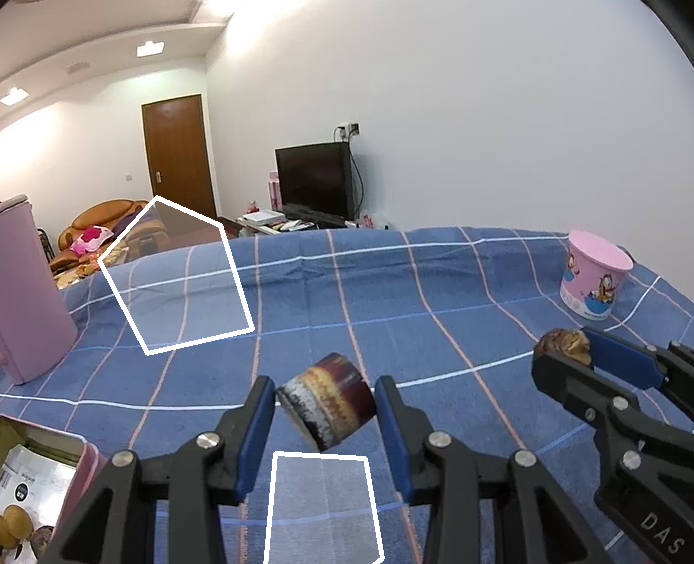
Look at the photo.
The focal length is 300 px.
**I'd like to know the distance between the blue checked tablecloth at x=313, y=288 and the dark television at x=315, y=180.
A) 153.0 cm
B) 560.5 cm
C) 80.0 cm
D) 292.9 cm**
A

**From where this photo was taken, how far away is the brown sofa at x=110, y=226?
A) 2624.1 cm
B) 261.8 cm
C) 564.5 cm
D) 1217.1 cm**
B

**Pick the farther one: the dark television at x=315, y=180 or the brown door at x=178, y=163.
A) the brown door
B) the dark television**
A

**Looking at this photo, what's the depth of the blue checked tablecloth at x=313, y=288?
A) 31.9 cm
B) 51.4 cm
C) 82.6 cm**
A

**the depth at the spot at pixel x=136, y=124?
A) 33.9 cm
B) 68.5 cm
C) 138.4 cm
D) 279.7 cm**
D

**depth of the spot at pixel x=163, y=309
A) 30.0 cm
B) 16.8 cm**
A

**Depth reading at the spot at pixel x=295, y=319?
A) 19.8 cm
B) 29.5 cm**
B

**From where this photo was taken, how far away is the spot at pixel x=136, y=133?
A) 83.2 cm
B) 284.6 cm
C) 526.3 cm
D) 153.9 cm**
B

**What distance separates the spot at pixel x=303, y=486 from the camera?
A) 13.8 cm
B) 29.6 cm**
A

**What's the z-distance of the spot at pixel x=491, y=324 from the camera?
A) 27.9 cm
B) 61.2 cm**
A

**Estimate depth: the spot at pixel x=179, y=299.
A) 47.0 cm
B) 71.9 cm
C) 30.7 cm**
C

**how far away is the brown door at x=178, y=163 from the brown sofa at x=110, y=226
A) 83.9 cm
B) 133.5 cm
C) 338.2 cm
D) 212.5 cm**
B

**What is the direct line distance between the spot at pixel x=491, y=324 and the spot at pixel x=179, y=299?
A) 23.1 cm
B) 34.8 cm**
B

